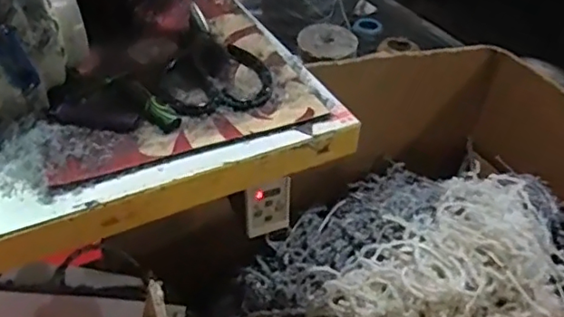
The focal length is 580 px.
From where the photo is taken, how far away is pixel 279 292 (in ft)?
2.710

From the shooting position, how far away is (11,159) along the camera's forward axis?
491mm

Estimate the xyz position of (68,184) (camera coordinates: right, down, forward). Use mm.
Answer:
(-176, 21, 475)

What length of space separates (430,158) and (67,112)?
0.720 meters

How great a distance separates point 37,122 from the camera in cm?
51.7

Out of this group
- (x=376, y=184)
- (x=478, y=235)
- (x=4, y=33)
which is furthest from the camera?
(x=376, y=184)

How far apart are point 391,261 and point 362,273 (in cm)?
3.8

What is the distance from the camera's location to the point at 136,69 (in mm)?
609

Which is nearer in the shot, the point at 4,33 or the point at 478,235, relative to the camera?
the point at 4,33

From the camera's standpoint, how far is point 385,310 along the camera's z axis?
0.664 meters

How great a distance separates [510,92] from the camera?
3.252 feet

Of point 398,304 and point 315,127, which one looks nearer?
point 315,127

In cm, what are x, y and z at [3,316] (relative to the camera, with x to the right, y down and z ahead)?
(-25.7, 14.6, 53.2)

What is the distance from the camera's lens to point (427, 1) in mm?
2307

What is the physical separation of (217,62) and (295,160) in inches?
5.61

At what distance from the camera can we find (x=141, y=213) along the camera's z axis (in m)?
0.487

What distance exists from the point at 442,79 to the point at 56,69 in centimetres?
65.2

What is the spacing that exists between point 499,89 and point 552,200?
242 mm

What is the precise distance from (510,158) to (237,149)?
0.665 meters

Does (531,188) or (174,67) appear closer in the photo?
(174,67)

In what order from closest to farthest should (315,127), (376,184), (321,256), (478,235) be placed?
(315,127), (478,235), (321,256), (376,184)

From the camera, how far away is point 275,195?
2.185 ft

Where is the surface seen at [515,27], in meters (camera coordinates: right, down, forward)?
(0.898, -0.504, 2.218)
